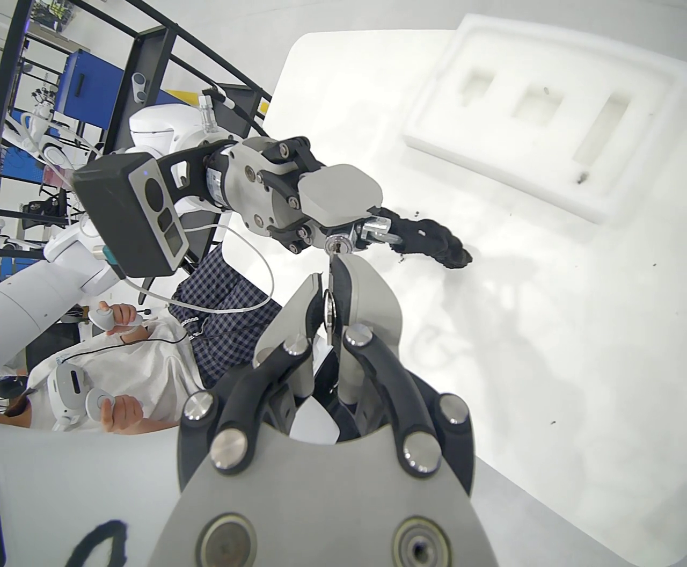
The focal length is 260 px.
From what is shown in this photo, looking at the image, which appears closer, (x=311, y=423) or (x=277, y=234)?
(x=277, y=234)

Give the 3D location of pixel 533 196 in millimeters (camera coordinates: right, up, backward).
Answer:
(276, 109, -349)

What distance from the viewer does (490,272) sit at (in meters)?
0.376

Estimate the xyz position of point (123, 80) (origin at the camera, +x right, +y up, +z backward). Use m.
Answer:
(-0.800, 0.721, -0.877)

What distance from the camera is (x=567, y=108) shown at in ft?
0.999

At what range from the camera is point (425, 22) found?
98.1 centimetres

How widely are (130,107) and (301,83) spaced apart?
744 mm

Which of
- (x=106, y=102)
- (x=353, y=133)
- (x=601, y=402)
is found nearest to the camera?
(x=601, y=402)

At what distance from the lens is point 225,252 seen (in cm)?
70.3

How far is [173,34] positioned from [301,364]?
1.062 metres

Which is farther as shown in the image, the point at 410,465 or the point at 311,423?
the point at 311,423

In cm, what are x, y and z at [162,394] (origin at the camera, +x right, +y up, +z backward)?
(-47.5, -32.8, -67.2)

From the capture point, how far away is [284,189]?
169 mm

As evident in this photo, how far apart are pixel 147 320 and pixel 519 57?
111.7cm

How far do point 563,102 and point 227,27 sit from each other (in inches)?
92.14

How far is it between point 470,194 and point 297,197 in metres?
0.334

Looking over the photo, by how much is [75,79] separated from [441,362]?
8.387 feet

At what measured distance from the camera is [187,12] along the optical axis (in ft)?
6.844

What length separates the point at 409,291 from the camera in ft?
1.439

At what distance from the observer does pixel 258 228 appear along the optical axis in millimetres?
219

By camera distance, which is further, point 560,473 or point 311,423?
point 311,423

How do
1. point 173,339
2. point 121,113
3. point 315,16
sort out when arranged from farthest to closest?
point 315,16
point 121,113
point 173,339

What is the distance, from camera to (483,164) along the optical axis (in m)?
0.354
